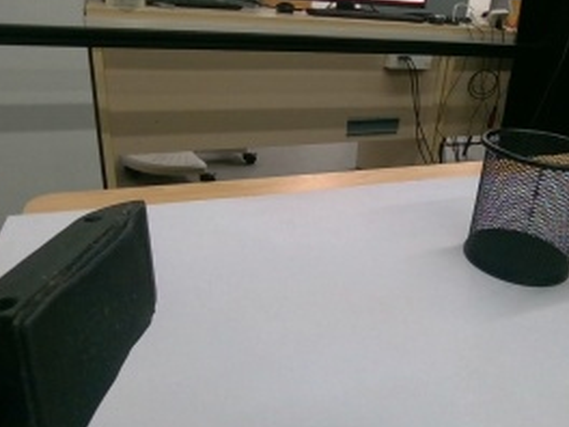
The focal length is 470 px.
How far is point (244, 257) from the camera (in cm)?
35.6
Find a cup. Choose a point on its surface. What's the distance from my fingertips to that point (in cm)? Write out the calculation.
Where the fingertips would meet: pixel (362, 216), depth: about 11.2 cm
Cup: pixel (533, 208), depth: about 32.4 cm
Ahead = object depth - fingertip depth = 32.4 - 11.2 = 21.2 cm
Right of the fingertips: about 13.9 cm
Down from the fingertips: about 0.7 cm
Distance = sqrt(ahead^2 + right^2 + down^2) = sqrt(21.2^2 + 13.9^2 + 0.7^2) = 25.4 cm
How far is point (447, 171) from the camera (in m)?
0.623
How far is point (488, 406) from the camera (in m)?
0.236
